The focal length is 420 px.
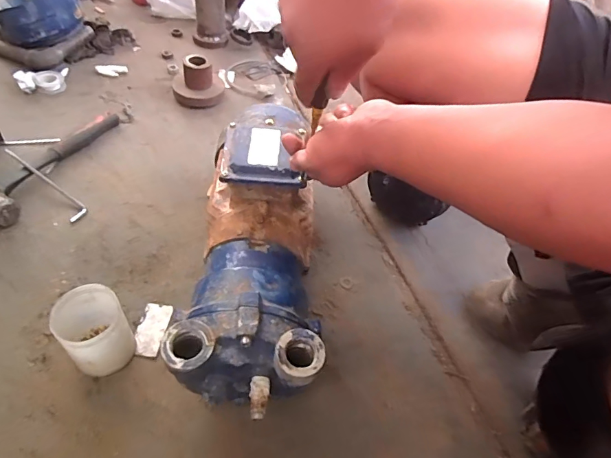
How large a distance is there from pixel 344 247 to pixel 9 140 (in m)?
0.65

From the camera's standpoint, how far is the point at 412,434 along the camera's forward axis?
55.2 centimetres

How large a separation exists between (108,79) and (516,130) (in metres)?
0.99

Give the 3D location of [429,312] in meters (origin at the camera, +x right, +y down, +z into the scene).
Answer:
(0.203, 0.136, 0.682)

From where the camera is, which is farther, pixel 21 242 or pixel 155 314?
pixel 21 242

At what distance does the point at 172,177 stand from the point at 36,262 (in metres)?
0.27

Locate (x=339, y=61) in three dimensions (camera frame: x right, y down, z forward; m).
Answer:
(0.030, -0.144, 0.360)

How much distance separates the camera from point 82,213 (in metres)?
0.71

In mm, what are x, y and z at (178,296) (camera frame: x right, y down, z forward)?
(-192, 102, 636)

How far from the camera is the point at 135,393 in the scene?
0.54m

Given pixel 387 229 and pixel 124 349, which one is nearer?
pixel 124 349

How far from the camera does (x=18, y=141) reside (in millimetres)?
797

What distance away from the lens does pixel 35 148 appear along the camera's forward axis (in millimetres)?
790

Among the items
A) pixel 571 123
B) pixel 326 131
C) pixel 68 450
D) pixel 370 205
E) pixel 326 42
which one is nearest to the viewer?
pixel 571 123

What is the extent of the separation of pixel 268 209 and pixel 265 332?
17.5cm

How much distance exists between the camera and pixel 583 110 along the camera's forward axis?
259mm

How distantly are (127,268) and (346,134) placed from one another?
0.43 m

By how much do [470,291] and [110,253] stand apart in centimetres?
58.6

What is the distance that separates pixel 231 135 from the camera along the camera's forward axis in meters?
0.56

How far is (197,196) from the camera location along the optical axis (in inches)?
30.80

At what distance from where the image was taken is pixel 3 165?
731 millimetres

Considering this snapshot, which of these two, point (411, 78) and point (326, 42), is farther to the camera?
point (411, 78)

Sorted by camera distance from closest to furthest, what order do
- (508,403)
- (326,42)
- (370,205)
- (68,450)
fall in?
1. (326,42)
2. (68,450)
3. (508,403)
4. (370,205)
